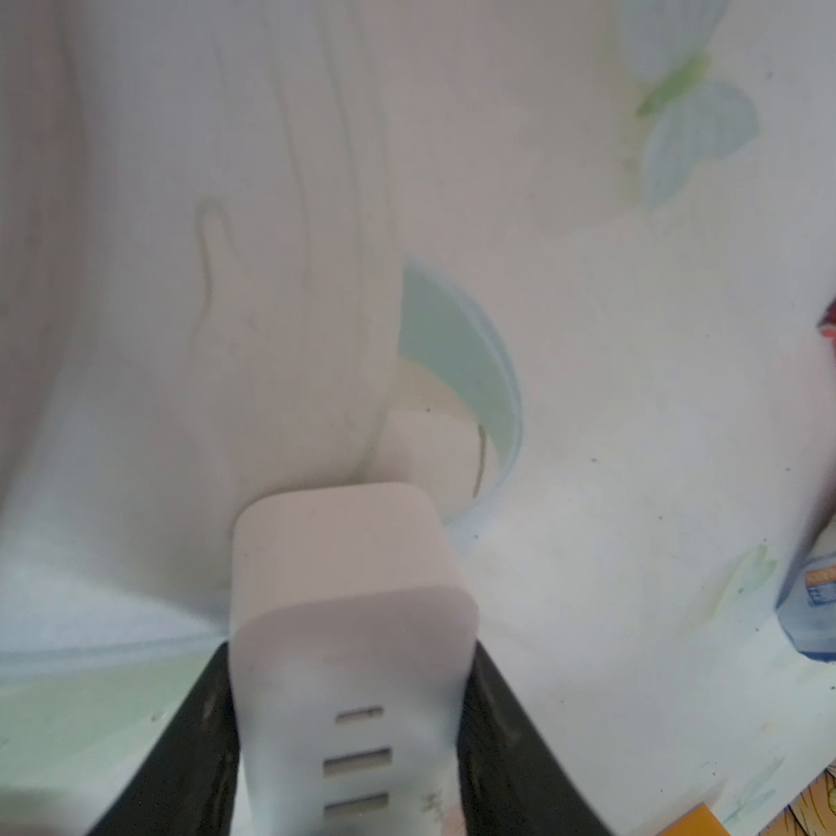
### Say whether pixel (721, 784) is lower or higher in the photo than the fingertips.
lower

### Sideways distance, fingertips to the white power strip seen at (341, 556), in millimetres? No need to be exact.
left: 2

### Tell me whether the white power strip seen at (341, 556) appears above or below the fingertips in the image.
above

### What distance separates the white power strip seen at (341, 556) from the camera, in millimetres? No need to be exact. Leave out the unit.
75

